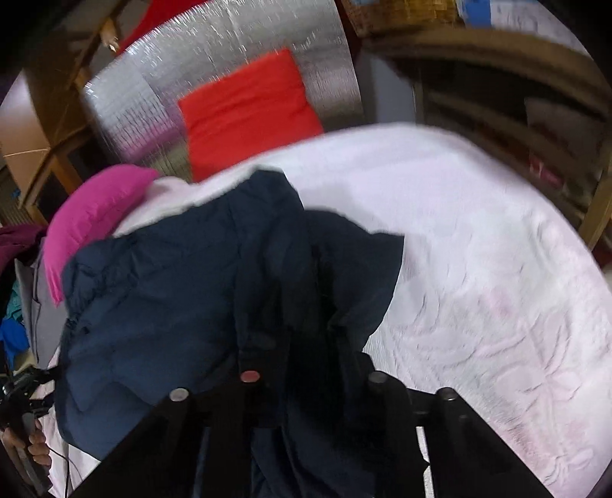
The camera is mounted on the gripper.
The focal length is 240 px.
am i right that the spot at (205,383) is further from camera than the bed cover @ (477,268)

no

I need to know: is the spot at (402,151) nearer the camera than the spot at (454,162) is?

no

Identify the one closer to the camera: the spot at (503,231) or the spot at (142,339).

spot at (142,339)

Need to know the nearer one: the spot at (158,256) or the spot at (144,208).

spot at (158,256)

